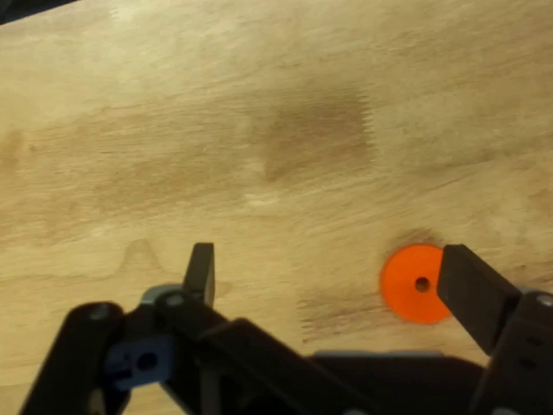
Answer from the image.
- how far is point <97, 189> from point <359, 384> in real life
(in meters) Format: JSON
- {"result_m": 0.207}
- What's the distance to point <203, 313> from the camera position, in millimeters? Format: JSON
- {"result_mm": 107}
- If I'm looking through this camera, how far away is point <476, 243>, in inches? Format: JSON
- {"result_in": 8.4}
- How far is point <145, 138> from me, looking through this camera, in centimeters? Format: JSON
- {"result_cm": 24.3}
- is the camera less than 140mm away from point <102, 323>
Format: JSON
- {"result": true}
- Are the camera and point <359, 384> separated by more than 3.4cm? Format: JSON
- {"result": true}
